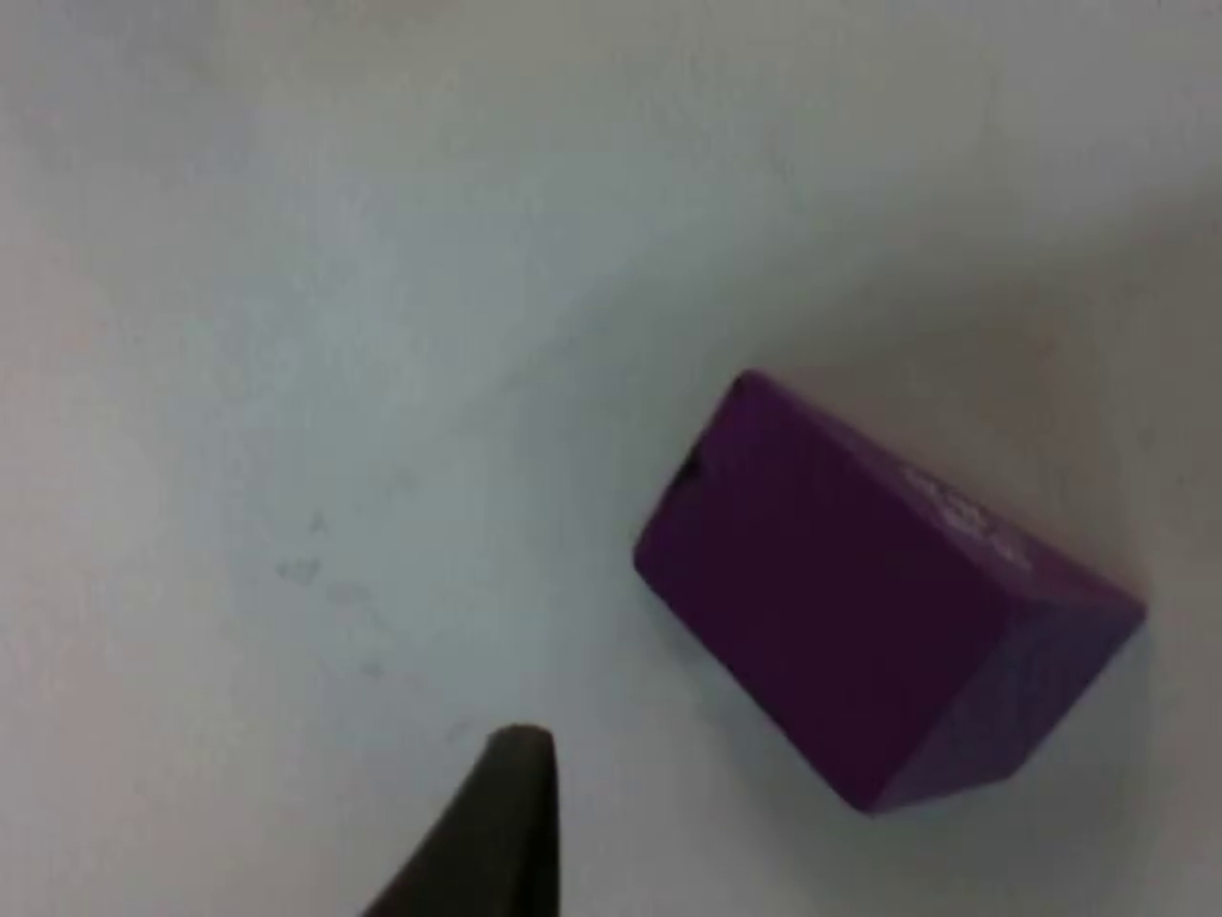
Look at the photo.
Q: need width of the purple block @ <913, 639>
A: 3.5 cm
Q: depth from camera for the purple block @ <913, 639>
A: 12.0 cm
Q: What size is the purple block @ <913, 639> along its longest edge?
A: 5.8 cm
